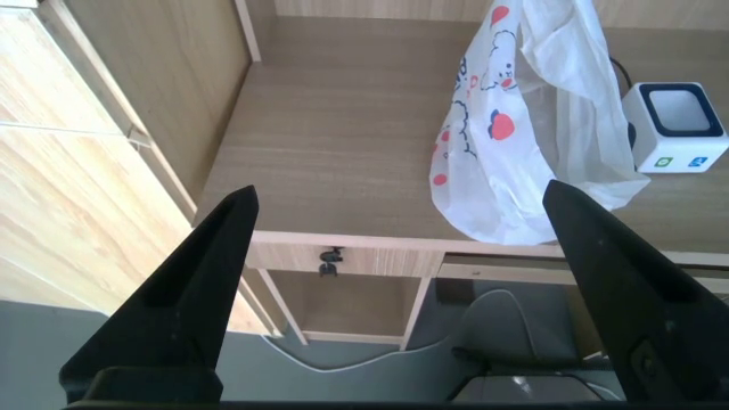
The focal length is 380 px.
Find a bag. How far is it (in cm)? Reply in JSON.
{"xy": [494, 137], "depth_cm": 38.2}
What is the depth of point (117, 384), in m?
0.064
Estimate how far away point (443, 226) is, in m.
0.462
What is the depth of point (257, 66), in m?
0.634
